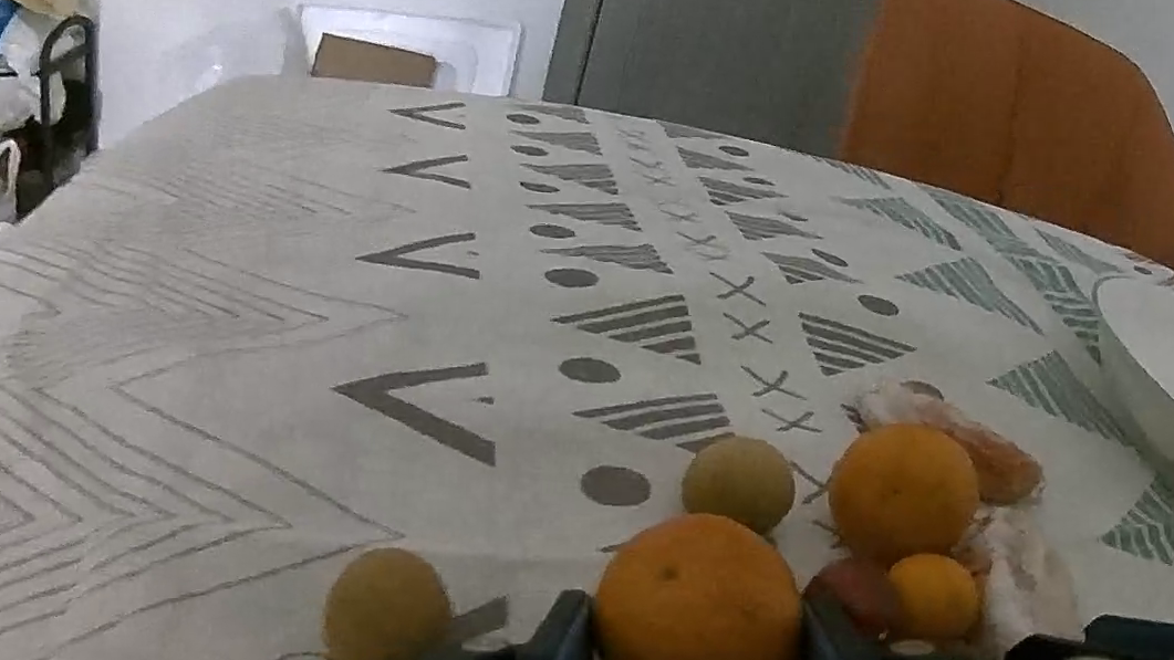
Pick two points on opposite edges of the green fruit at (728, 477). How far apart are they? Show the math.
Real size ≈ 2.8 cm
Endpoints: (690, 465), (793, 497)
Apparent size = sqrt((793 - 690)^2 + (497 - 465)^2) = 108 px
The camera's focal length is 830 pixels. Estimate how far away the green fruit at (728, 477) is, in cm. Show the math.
Depth = focal length * real size / apparent size = 830 * 2.8 / 108 = 21.5 cm
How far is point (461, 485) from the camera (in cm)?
19.5
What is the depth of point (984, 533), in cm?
20.7
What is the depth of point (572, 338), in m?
0.258
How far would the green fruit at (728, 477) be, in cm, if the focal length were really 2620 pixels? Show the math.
Depth = focal length * real size / apparent size = 2620 * 2.8 / 108 = 67.9 cm
